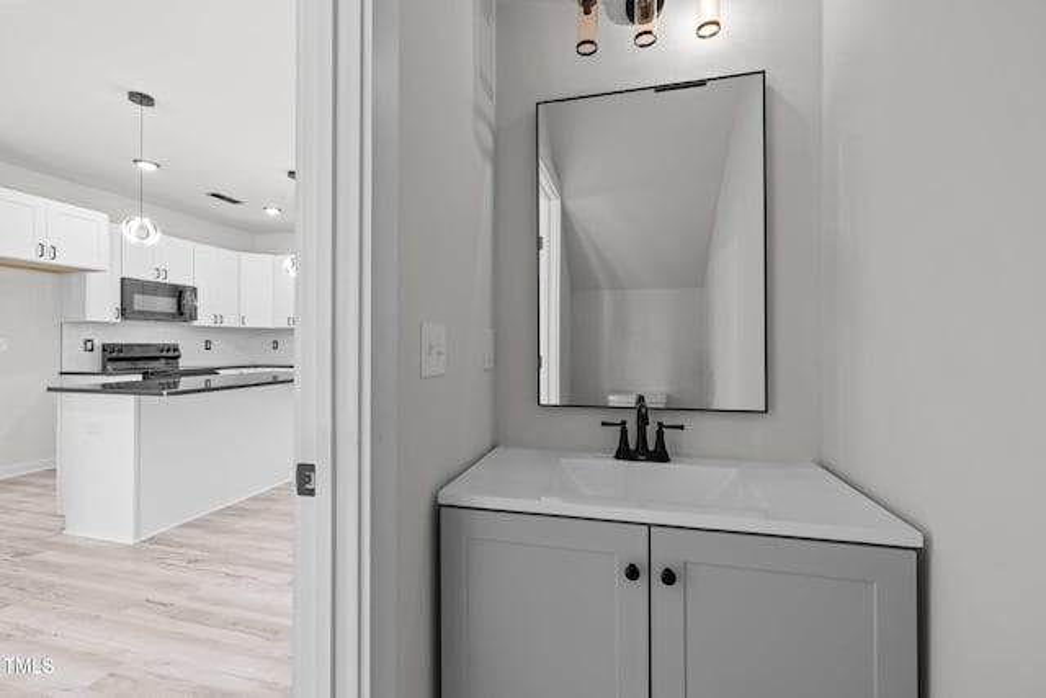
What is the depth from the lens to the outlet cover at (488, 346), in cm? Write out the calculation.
Opposite edges: (489, 327), (488, 370)
Real size across the view ~ 13.5 cm
Size in pixels = sqrt((489 - 488)**2 + (370 - 327)**2) = 43 px
Focal length ~ 510 px
Depth = focal length * real size / size in pixels = 510 * 13.5 / 43 = 160.1 cm
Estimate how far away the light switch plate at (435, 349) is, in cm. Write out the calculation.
Opposite edges: (433, 322), (433, 376)
Real size across the view ~ 12.2 cm
Size in pixels = 376 - 322 = 54 px
Depth = focal length * real size / size in pixels = 510 * 12.2 / 54 = 115.2 cm
